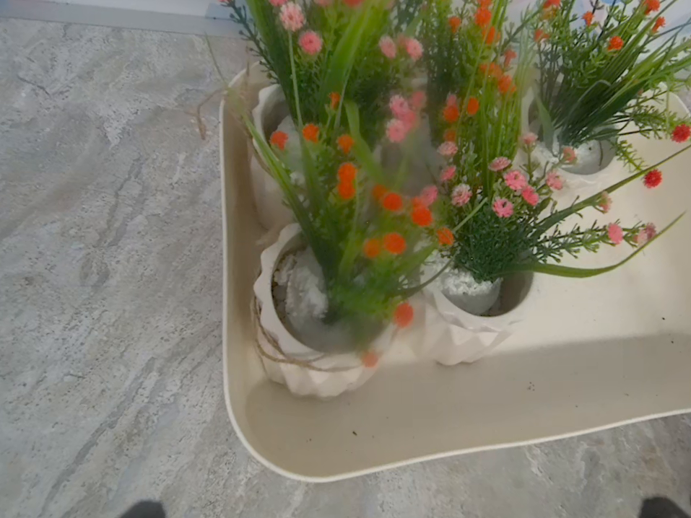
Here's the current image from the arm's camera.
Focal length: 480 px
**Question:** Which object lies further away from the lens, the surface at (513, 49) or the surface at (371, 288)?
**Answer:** The surface at (513, 49)

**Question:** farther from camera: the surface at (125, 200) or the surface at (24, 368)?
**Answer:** The surface at (125, 200)

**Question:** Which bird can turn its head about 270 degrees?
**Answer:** An owl can turn its head about 270 degrees.

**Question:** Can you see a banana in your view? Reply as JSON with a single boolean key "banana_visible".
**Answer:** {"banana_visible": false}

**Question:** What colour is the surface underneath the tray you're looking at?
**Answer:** The surface underneath the tray is grey.

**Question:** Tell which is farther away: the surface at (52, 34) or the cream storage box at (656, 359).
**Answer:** The surface at (52, 34)

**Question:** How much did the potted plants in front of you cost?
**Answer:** I can't tell what the potted plants cost from a photo.

